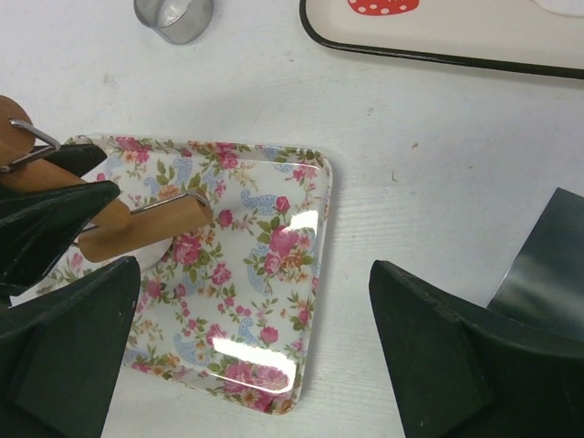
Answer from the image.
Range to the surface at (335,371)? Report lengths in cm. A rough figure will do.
Around 31 centimetres.
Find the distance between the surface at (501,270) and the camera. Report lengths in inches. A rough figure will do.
Around 11 inches.
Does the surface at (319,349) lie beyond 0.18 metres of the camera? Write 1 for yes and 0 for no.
1
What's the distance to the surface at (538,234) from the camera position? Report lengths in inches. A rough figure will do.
I'd estimate 11 inches.
